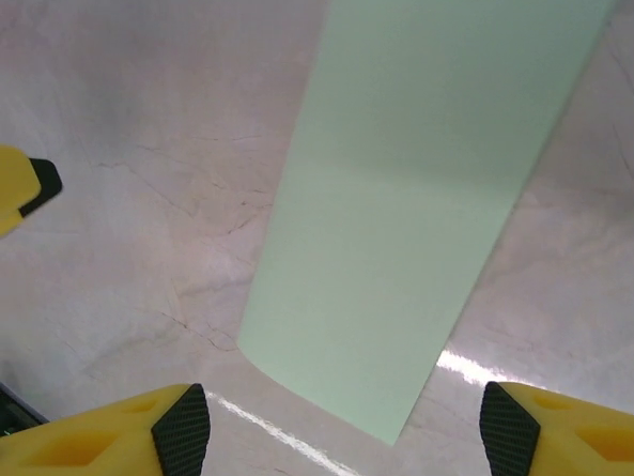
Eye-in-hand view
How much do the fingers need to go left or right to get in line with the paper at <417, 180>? right 1.2 inches
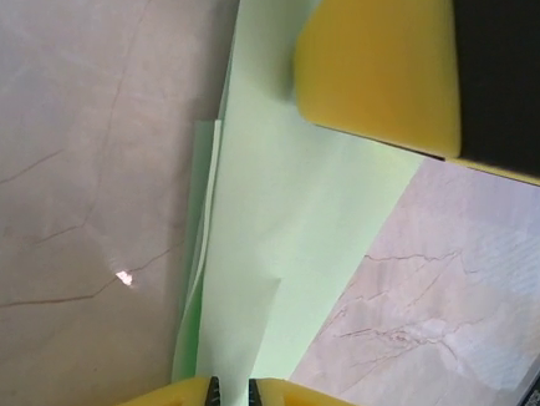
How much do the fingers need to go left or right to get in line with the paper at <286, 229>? right 0.5 inches
